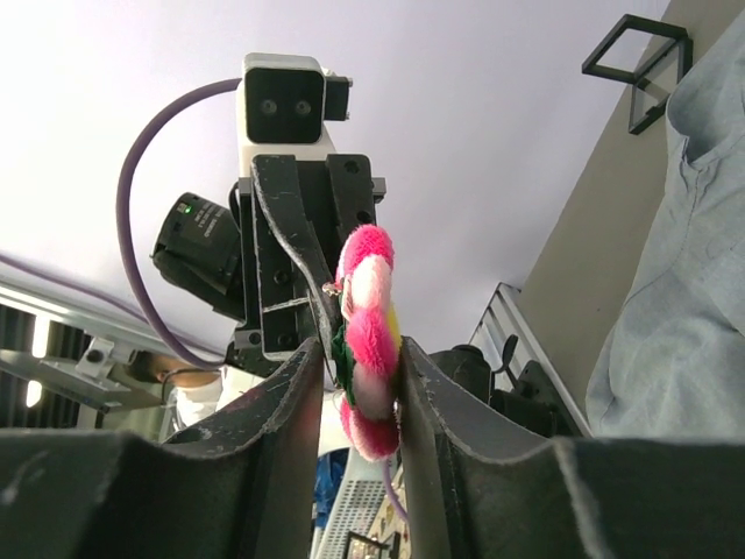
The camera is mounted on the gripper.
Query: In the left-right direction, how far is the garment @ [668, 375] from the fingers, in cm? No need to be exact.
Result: Measured sideways from the fingers, the position of the garment @ [668, 375] is 20 centimetres right.
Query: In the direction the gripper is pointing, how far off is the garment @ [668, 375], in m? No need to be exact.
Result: The forward distance from the fingertips along the tool axis to the garment @ [668, 375] is 0.07 metres.
